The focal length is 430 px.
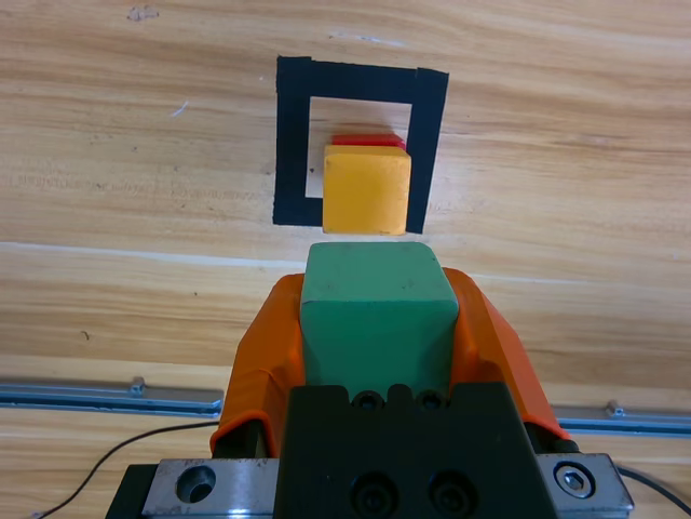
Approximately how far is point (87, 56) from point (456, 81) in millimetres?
218

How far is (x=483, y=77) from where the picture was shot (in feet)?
0.84

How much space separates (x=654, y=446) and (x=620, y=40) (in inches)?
13.47

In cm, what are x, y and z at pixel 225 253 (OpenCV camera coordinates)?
(-8.3, -0.6, 29.5)

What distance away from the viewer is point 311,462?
66 mm

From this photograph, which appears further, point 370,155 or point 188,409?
point 188,409

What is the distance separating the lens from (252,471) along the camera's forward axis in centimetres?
7.5

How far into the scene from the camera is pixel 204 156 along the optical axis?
26.9cm

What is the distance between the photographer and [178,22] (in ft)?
0.79

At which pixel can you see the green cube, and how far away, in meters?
(374, 314), 0.111 meters

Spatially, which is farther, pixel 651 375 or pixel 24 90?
pixel 651 375

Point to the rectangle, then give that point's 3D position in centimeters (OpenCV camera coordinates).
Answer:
(289,140), at (-3.4, -7.7, 26.7)

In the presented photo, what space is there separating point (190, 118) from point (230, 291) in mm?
119

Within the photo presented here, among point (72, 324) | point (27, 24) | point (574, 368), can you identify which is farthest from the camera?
point (574, 368)

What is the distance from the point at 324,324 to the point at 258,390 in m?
0.03

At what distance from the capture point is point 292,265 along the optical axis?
300 mm

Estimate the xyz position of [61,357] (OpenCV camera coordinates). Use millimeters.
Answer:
(-218, 73, 323)

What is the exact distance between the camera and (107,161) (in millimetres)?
268

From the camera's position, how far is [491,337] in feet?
0.34

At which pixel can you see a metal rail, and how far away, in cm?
[108, 397], 32.1 cm
